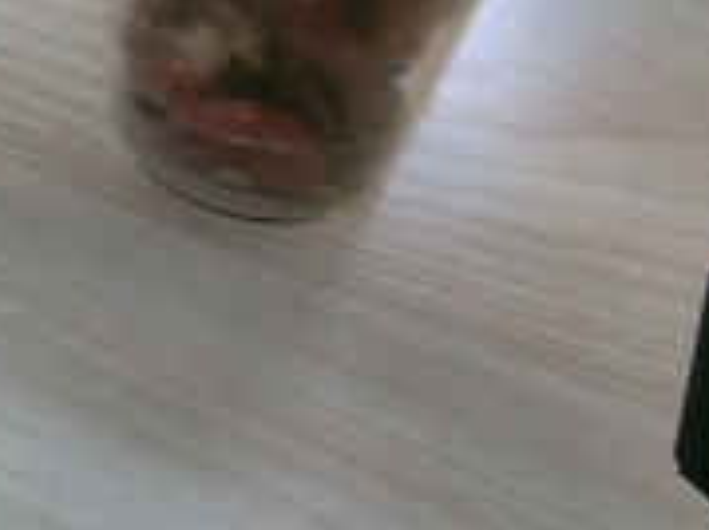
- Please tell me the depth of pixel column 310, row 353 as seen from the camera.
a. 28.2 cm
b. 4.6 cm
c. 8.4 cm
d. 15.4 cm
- d
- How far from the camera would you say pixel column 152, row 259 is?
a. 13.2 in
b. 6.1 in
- b
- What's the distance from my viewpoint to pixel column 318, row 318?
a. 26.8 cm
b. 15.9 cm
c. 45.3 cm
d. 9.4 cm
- b
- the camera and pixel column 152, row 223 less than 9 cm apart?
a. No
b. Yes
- a
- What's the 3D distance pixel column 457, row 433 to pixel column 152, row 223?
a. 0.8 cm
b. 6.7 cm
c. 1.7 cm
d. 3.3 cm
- b
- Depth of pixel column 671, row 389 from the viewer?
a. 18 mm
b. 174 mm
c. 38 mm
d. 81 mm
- b
